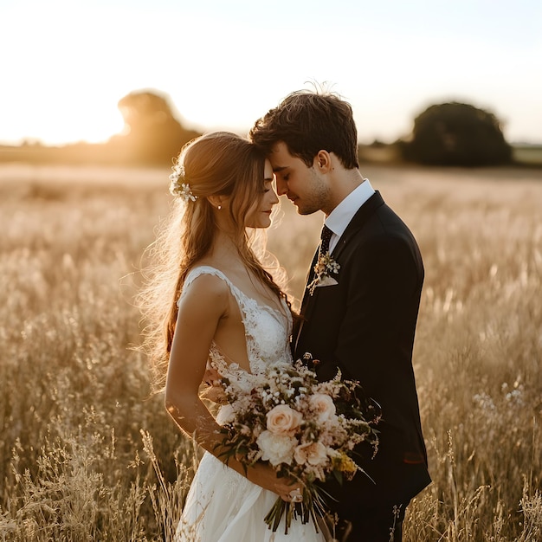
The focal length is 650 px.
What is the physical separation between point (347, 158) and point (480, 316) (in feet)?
11.7

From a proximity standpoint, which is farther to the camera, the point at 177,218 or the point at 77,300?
the point at 77,300

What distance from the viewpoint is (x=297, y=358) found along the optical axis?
298cm

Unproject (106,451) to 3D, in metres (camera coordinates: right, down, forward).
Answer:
(-0.83, 0.91, 3.27)

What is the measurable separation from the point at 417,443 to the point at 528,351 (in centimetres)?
264

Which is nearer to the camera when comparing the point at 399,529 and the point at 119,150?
the point at 399,529

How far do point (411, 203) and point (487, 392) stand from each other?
1682cm

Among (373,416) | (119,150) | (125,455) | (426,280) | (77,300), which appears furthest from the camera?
(119,150)

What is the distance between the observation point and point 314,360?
2535 mm

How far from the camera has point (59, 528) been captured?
3.29 meters

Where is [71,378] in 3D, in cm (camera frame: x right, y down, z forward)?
(-147, 79, 479)

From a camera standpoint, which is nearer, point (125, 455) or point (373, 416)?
point (373, 416)

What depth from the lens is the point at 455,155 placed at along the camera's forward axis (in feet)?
220

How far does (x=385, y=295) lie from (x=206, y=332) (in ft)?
2.46

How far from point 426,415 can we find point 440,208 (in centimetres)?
1664

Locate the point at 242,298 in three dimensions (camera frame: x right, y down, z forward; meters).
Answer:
(-0.12, 0.12, 2.87)

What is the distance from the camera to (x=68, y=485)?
2.96 m

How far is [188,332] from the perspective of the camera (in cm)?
267

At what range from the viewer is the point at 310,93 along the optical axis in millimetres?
3131

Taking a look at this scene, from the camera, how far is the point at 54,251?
35.7 feet

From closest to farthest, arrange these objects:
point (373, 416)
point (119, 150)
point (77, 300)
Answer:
point (373, 416), point (77, 300), point (119, 150)

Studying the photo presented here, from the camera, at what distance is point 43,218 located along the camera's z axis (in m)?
15.2

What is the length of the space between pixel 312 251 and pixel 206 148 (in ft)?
26.0
